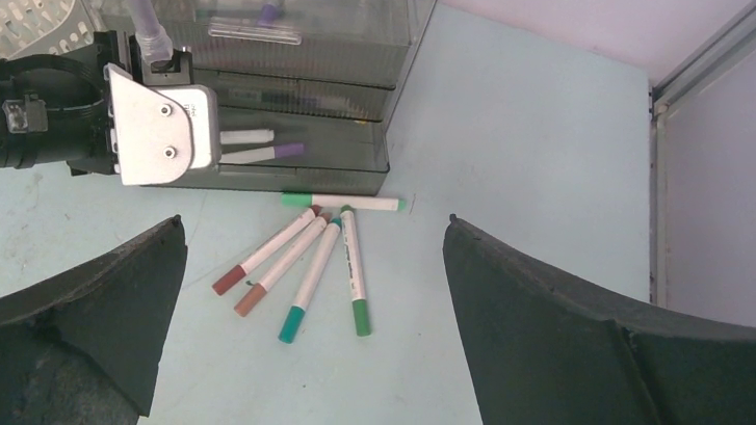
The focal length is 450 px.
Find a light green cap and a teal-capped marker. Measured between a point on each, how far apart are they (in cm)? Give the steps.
Light green cap: at (291, 198), depth: about 44.1 cm
Teal-capped marker: at (332, 232), depth: about 42.5 cm
Offset in the image plane: about 5.0 cm
Depth offset = 44.1 - 42.5 = 1.6 cm
Distance = sqrt(offset in the image plane^2 + depth offset^2) = sqrt(5.0^2 + 1.6^2) = 5.2 cm
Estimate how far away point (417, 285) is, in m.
0.42
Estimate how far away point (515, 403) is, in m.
0.10
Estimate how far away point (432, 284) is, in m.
0.42
